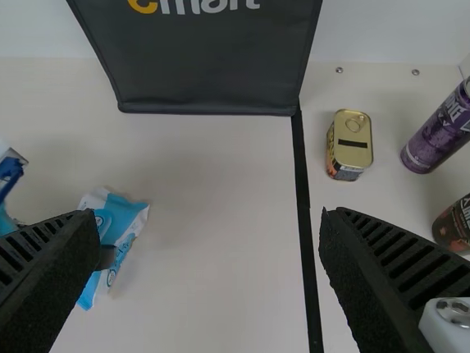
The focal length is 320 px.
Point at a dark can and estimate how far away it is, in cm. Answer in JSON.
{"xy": [464, 226], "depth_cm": 38.9}
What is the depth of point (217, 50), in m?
0.430
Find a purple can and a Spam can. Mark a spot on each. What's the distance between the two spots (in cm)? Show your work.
Purple can: at (466, 112), depth ≈ 37.9 cm
Spam can: at (349, 137), depth ≈ 46.9 cm
Difference across the image ≈ 10.8 cm
Depth difference = 46.9 - 37.9 = 9.0 cm
Straight-line distance = √(difference across the image² + depth difference²) = √(10.8² + 9.0²) = 14.1 cm
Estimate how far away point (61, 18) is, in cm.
52.0
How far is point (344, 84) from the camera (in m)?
0.574
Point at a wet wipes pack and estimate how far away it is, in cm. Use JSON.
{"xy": [121, 217], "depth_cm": 41.1}
